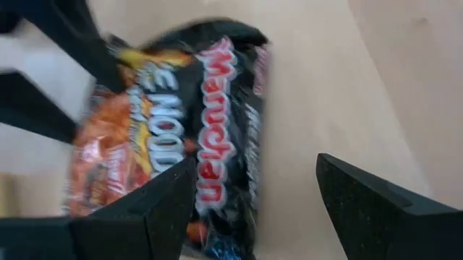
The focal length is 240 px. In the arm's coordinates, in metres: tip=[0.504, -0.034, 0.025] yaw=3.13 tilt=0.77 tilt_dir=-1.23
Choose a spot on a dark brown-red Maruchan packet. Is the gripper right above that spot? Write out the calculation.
Dark brown-red Maruchan packet: at (185, 113)
Going straight down, the gripper lands at: (258, 175)
Gap right in the image ≈ -0.032 m
Gap up in the image ≈ 0.031 m
Image right, in the arm's axes = (cos(yaw), sin(yaw)) = (cos(3.13), sin(3.13)) = (-1.000, 0.012)
Image up, in the arm's axes = (-sin(yaw), cos(yaw)) = (-0.012, -1.000)
Move = gap right × image right + gap up × image up = -0.032 × (-1.000, 0.012) + 0.031 × (-0.012, -1.000) = (0.032, -0.031) m
Target = tip + move = (0.504, -0.034) + (0.032, -0.031) = (0.536, -0.065) m
Length of the move = √(0.032² + (-0.031)²) = 0.045 m
Lined up (within 0.02 m)? 0.045 ≥ 0.02, so no
